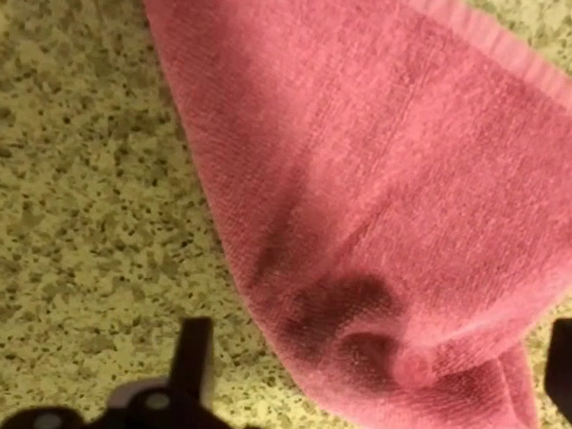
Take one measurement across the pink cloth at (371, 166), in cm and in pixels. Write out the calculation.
Actual size ≈ 15.3 cm
Opposite edges: (263, 331), (475, 10)
Size in the image = √((475 − 263)² + (331 − 10)²) = 385 px
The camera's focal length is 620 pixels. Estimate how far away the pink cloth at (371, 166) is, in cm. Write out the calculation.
Depth = focal length × actual size / size in the image = 620 × 15.3 / 385 = 24.6 cm
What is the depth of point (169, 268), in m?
0.25
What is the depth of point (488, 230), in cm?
24.8
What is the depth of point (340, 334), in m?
0.23
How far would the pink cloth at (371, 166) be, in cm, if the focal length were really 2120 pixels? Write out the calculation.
Depth = focal length × actual size / size in the image = 2120 × 15.3 / 385 = 84.2 cm
